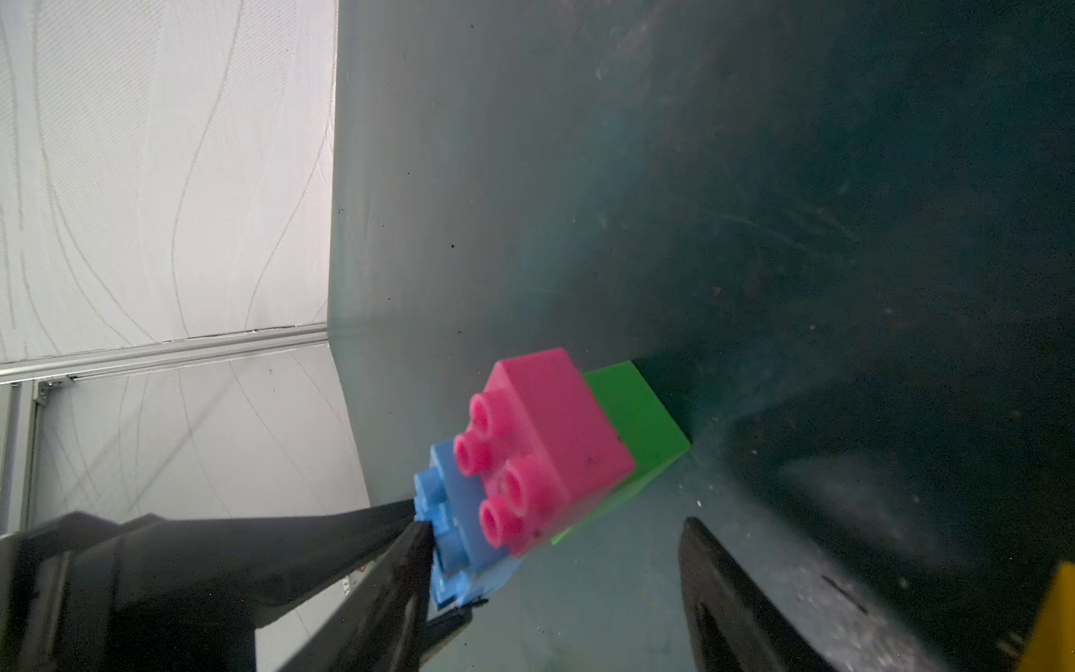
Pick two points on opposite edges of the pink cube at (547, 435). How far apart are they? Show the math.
Real size ≈ 3.6 cm
Edges: (480, 477), (598, 404)
Size in pixels = √((598 - 480)² + (477 - 404)²) = 139 px
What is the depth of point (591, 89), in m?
0.13
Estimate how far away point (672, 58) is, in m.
0.10
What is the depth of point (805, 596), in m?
0.09
